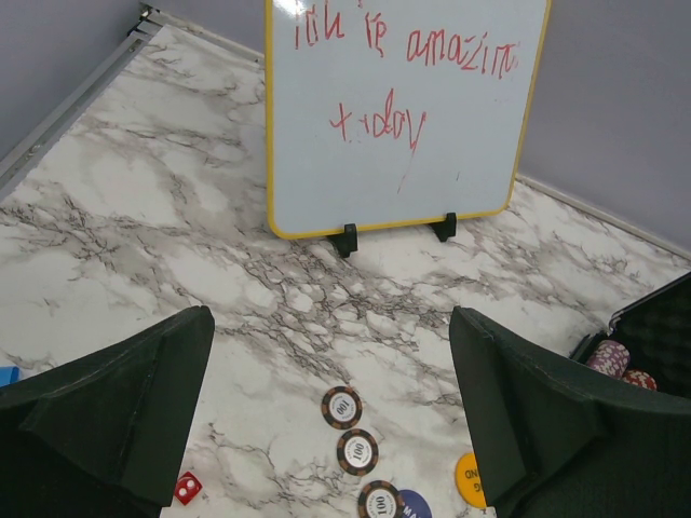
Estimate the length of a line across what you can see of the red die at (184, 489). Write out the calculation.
Actual size: about 1.9 cm
Endpoints: (177, 497), (196, 478)
Size in the image = sqrt((196 - 177)^2 + (497 - 478)^2) = 27 px
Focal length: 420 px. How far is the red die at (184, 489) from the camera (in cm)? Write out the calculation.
Distance = focal length * actual size / size in the image = 420 * 1.9 / 27 = 29.6 cm
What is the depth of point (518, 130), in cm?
54.6
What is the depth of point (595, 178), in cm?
70.3
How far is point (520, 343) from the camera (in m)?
0.10
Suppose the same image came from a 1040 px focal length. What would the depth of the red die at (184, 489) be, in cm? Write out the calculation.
Distance = focal length * actual size / size in the image = 1040 * 1.9 / 27 = 73.2 cm
